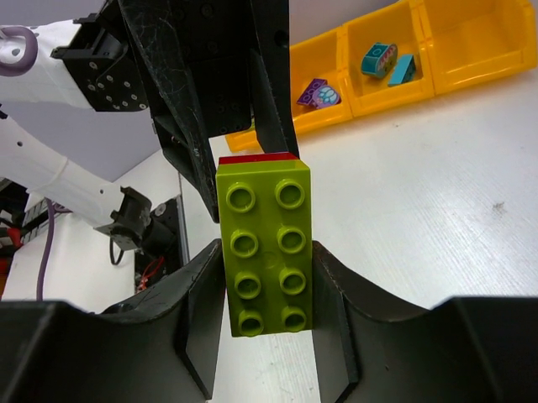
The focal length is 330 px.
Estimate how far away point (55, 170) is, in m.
0.440
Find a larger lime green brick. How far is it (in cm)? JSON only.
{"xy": [264, 196], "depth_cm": 11.2}
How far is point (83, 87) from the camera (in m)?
0.272
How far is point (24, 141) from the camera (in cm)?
41.3
